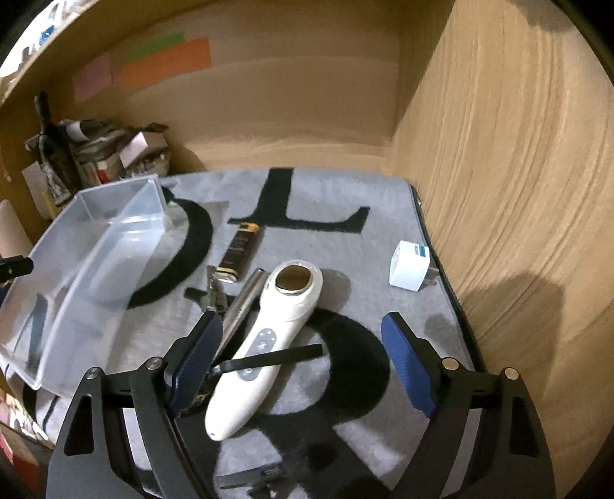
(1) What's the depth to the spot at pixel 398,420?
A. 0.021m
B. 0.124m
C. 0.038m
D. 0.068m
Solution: B
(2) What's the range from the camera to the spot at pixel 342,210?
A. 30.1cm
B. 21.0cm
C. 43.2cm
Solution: A
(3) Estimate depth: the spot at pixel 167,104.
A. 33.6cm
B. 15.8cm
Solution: A
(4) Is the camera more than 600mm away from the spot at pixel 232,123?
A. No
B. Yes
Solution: A
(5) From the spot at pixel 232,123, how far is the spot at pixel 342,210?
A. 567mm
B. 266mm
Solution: B
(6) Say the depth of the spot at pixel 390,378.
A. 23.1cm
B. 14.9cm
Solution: B
